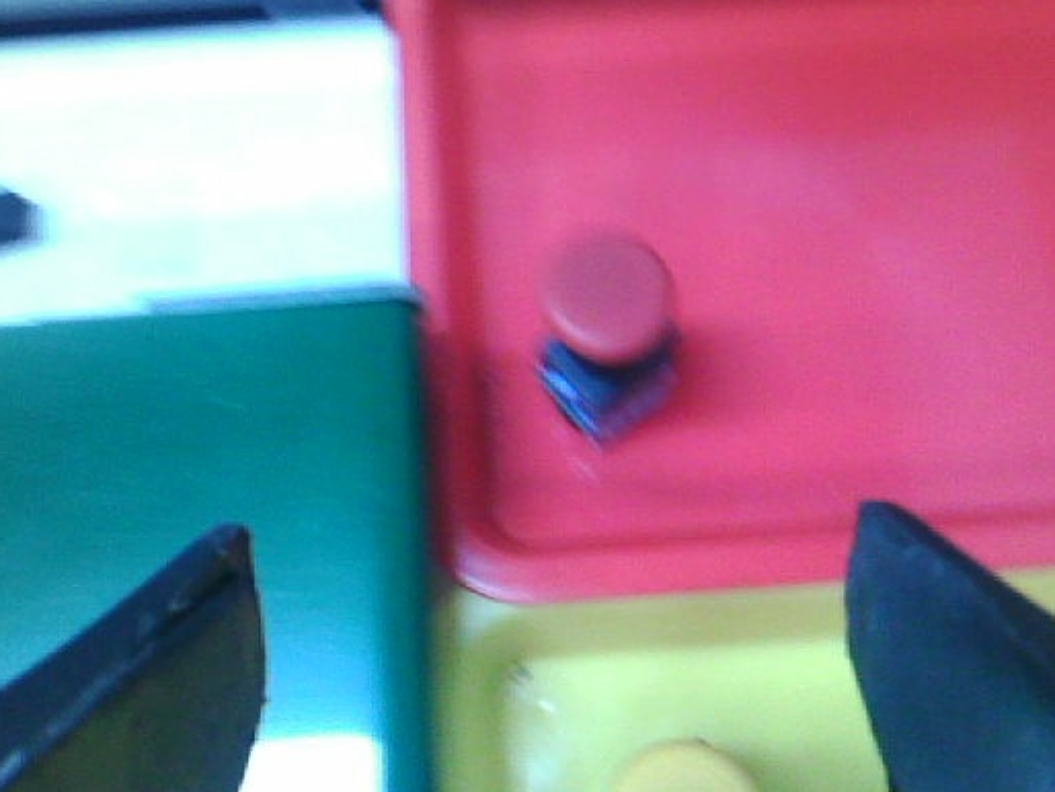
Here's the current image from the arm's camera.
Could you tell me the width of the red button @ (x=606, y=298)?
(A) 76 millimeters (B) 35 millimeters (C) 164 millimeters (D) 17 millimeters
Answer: B
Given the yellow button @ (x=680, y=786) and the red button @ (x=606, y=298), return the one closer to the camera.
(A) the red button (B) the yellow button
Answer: B
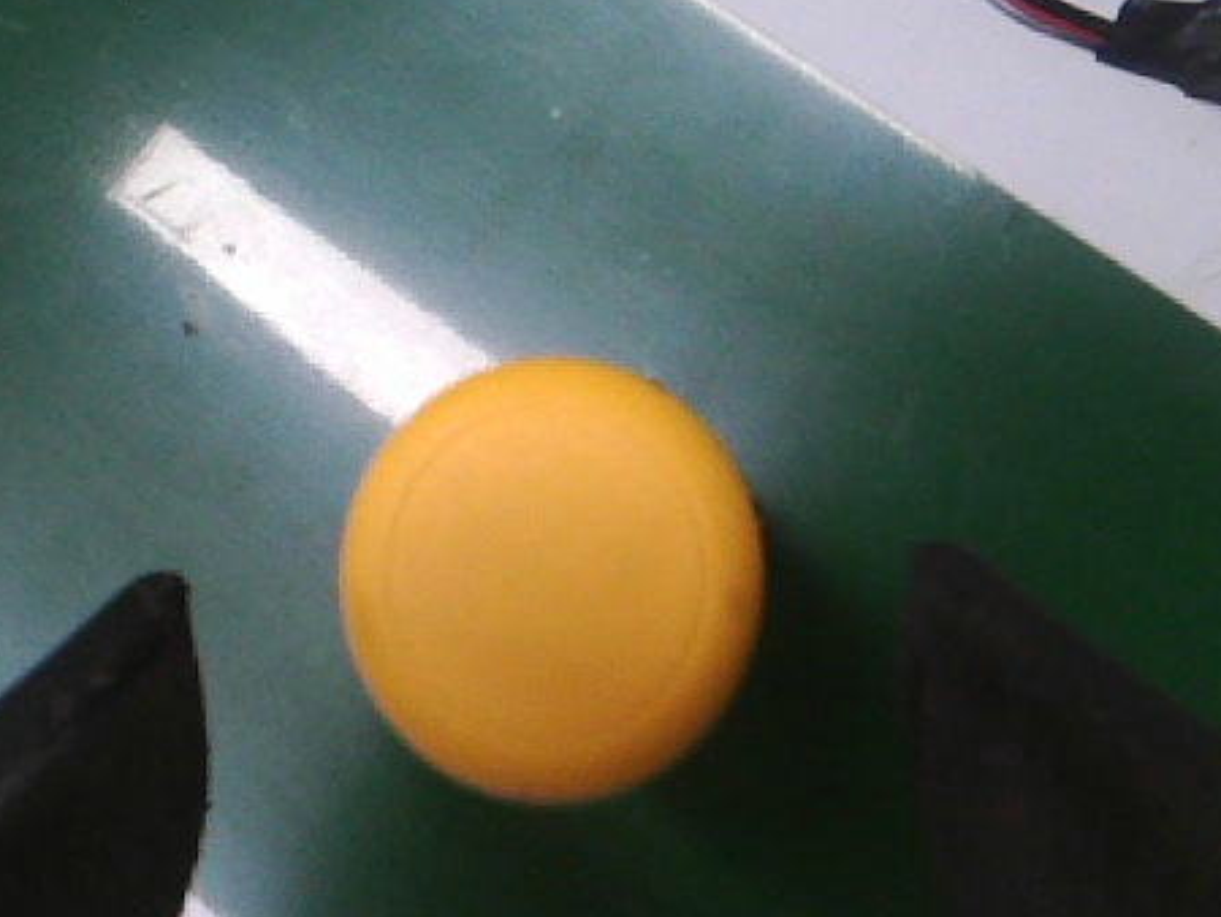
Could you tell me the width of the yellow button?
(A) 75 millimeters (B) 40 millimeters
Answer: B
